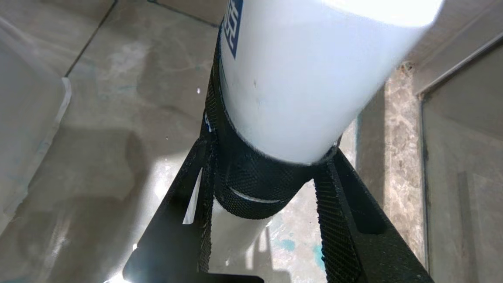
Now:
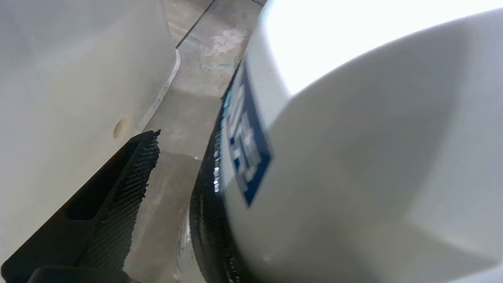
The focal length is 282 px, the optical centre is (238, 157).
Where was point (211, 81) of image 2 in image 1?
[110, 110]
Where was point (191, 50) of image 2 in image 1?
[84, 76]
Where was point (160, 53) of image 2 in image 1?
[28, 97]
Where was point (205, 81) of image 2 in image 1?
[103, 111]
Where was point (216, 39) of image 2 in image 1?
[115, 57]
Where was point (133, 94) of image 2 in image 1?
out of view
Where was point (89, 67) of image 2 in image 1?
out of view
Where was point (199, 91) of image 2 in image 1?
[96, 125]
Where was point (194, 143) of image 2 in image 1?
[93, 188]
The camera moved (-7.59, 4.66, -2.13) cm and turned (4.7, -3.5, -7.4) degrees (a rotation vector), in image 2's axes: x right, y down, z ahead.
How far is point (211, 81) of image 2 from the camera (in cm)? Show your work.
In image 1: (110, 110)
Lens distortion: small
With the camera's turn undone = (110, 110) rotated by (-4.7, 3.5, 7.4) degrees = (137, 120)
Parallax in x = 137 − 211 = -74 px
Pixels from centre = 137 − 238 = -101 px
Depth = (focal length × move right − pixels from centre × move ahead) / parallax = (282 × (-7.59) − (-101) × (-2.13)) / (-74) = (-2140.38 − 215.13) / (-74) = -2355.51 / (-74) = 31.8 cm
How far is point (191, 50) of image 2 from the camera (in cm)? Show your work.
In image 1: (84, 76)
Lens distortion: small
With the camera's turn undone = (84, 76) rotated by (-4.7, 3.5, 7.4) degrees = (118, 85)
Parallax in x = 118 − 191 = -73 px
Pixels from centre = 118 − 238 = -120 px
Depth = (focal length × move right − pixels from centre × move ahead) / parallax = (282 × (-7.59) − (-120) × (-2.13)) / (-73) = (-2140.38 − 255.6) / (-73) = -2395.98 / (-73) = 32.8 cm
